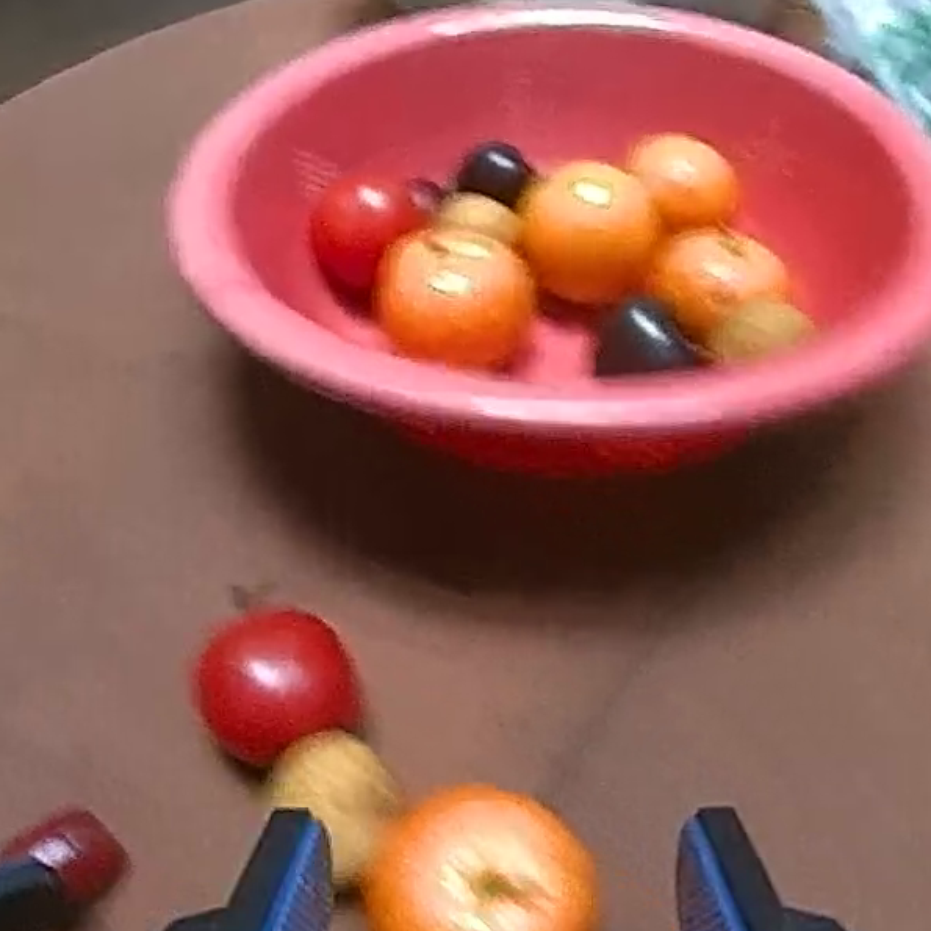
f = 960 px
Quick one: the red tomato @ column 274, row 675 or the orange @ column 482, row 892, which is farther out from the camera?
red tomato

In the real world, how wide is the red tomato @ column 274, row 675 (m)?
0.031

